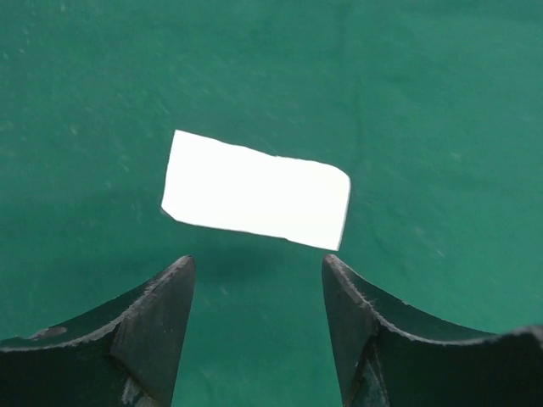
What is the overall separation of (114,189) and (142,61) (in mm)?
78

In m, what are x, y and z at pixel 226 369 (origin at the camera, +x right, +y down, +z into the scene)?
(-0.032, 0.104, 0.209)

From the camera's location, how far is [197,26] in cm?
20.2

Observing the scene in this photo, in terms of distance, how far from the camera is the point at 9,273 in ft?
0.59

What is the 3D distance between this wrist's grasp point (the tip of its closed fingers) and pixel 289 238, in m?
0.07

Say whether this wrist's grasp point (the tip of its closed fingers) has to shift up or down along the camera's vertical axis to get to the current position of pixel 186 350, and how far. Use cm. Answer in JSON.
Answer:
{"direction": "down", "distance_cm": 6.5}

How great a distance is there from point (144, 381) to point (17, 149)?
0.530ft

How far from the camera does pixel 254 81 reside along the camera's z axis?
0.689 feet

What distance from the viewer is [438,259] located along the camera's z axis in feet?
0.80

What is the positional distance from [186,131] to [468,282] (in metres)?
0.23

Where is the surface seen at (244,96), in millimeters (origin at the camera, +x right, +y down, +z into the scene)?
(-20, -70, 209)

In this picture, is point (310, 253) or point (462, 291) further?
point (462, 291)

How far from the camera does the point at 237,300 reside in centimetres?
21.0

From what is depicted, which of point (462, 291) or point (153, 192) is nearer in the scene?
point (153, 192)

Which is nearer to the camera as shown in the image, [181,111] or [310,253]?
[181,111]

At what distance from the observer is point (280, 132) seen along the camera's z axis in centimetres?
21.4

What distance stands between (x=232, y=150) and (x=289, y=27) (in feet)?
0.29

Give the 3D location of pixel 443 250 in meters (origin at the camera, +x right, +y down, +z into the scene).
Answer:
(0.124, 0.033, 0.245)

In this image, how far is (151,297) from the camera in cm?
9.6

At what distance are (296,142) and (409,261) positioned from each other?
4.67 inches

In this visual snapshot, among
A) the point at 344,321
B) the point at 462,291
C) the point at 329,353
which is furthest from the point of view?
the point at 462,291

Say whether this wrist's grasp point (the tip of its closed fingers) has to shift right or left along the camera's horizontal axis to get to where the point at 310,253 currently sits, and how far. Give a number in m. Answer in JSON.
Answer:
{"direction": "right", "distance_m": 0.030}

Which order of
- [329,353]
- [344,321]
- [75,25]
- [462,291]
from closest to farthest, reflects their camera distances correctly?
[344,321]
[75,25]
[329,353]
[462,291]

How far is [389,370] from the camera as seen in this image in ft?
0.22

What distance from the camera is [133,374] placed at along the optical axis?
0.269ft

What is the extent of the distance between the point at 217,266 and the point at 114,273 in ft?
0.20

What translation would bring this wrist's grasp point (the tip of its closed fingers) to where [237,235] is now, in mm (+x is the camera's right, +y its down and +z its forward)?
(-16, -6, 61)
